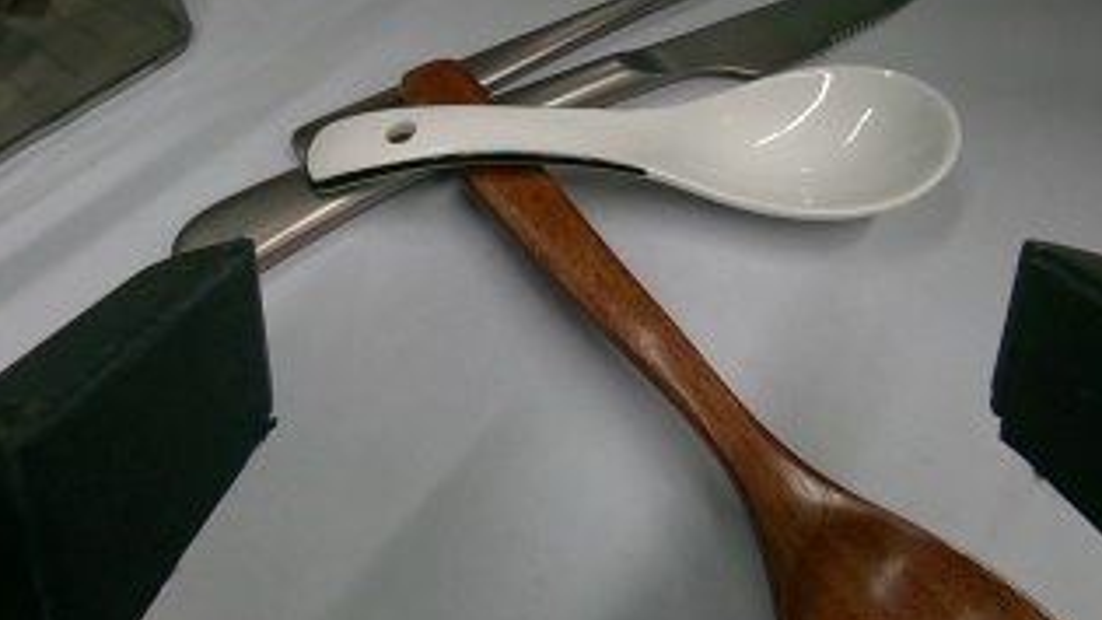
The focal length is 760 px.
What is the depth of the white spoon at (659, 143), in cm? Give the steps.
Real size: about 13.1 cm
Edge pixels: (313, 143), (956, 143)
Size in the image = 956 - 313 = 643 px
Depth = focal length * real size / size in the image = 760 * 13.1 / 643 = 15.5 cm
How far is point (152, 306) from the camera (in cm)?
7.0
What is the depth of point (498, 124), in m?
0.152
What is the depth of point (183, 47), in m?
0.185
